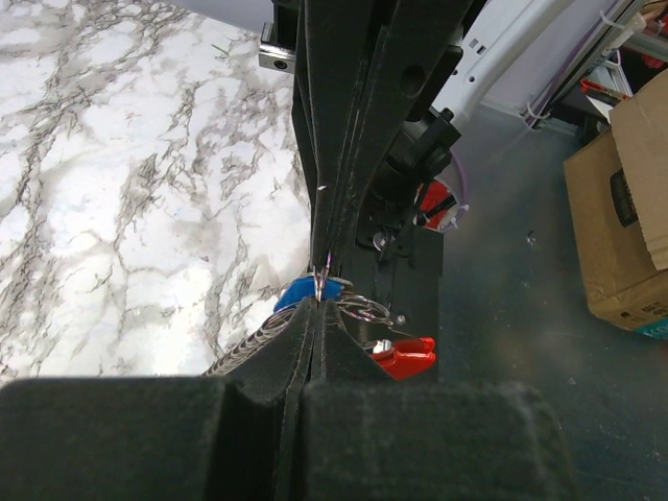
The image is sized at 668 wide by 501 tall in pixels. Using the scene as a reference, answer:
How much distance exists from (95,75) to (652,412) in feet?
2.64

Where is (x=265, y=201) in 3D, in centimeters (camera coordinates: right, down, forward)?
(-8.5, -6.4, 49.0)

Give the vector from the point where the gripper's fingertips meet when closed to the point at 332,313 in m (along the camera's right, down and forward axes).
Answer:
(0.005, -0.001, -0.024)

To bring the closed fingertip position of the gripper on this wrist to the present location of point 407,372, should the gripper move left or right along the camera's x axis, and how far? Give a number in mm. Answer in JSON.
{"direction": "right", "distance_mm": 42}

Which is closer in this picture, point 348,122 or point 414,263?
point 348,122

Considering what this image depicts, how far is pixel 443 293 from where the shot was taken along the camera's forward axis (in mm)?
490

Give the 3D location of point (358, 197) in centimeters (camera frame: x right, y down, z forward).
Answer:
(0.8, -2.1, 14.9)

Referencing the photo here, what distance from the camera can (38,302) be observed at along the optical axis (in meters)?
0.37

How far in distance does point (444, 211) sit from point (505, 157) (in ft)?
0.61

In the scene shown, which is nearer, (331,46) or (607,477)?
(331,46)

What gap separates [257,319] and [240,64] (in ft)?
1.31

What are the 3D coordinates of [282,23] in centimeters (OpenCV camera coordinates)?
(-2.2, -9.2, 16.1)

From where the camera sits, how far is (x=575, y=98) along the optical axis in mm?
745

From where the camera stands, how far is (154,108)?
0.52m

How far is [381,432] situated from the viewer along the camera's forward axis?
31mm

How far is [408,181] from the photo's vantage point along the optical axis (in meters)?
0.48

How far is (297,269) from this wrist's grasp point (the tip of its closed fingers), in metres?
0.31

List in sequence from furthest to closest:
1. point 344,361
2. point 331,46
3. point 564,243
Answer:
point 564,243 > point 331,46 > point 344,361

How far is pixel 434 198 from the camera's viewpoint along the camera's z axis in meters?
0.56

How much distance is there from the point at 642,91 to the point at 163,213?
2.039 ft

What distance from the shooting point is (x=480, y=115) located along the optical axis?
2.266 ft

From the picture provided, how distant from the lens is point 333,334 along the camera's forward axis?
0.346 feet

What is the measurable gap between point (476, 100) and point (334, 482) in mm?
437

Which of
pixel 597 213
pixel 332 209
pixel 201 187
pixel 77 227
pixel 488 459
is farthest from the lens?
pixel 597 213

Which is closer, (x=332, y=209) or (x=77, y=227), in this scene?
(x=332, y=209)

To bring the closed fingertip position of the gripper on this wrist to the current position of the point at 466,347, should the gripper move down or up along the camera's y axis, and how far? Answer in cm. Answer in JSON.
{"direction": "down", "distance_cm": 8.5}

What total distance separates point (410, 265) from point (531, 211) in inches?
9.50
